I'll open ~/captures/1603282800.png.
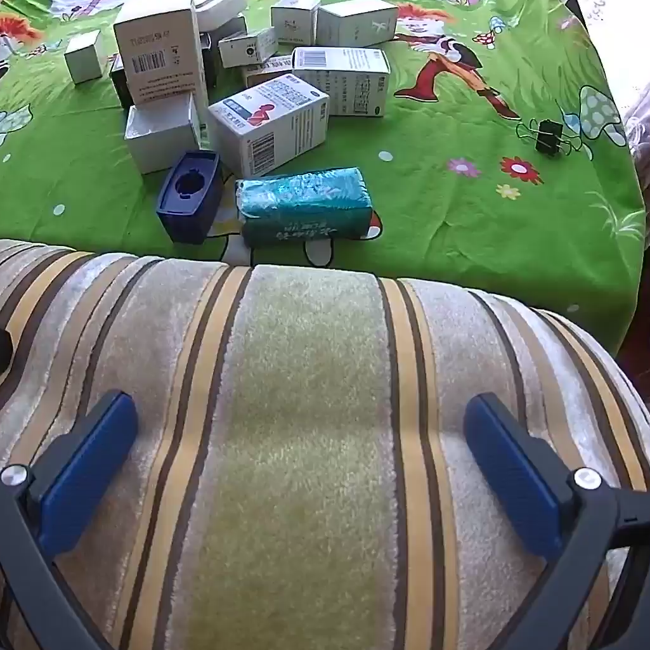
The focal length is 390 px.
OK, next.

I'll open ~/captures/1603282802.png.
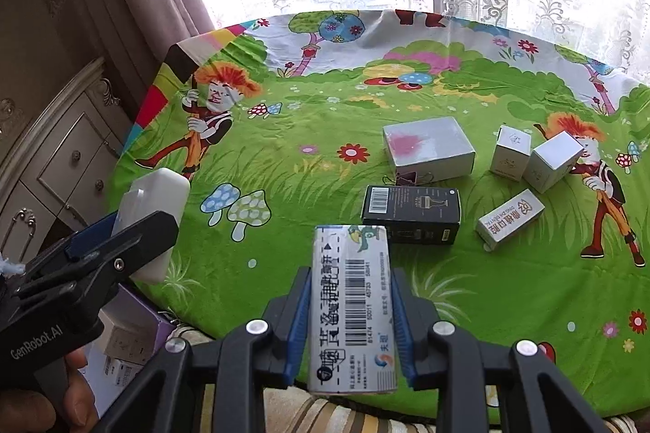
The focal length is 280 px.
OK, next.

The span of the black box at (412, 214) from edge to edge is 5.2 centimetres.
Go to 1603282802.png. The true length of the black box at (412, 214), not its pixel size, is 8.4 centimetres.
